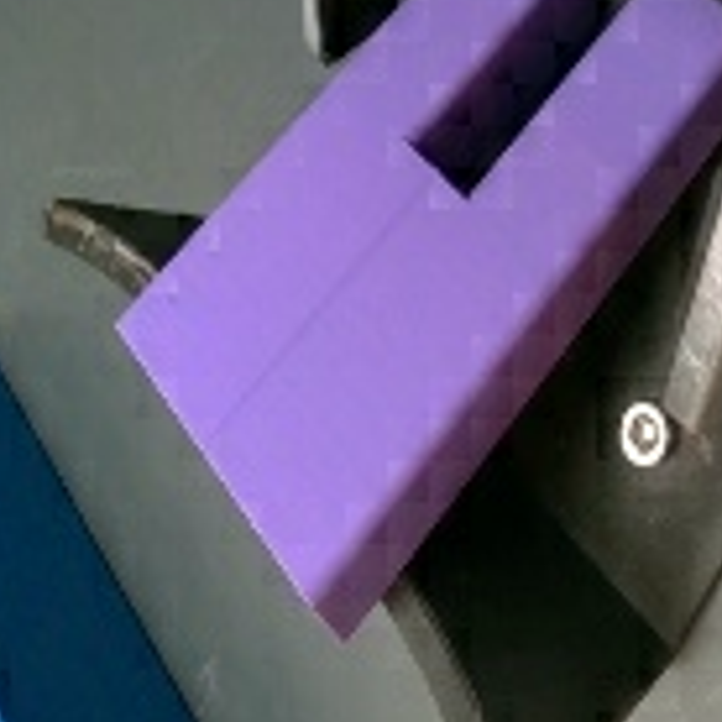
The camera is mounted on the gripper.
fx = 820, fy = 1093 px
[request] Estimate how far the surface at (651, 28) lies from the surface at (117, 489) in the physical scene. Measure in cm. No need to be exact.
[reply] About 20 cm.
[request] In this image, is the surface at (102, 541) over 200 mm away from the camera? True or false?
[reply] true
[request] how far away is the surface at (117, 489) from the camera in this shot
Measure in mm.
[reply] It's about 275 mm away.
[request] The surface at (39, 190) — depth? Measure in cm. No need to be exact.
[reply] Approximately 30 cm.
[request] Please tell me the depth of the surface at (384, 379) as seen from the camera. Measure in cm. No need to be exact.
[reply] Roughly 12 cm.
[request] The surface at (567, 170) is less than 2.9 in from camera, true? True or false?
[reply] false
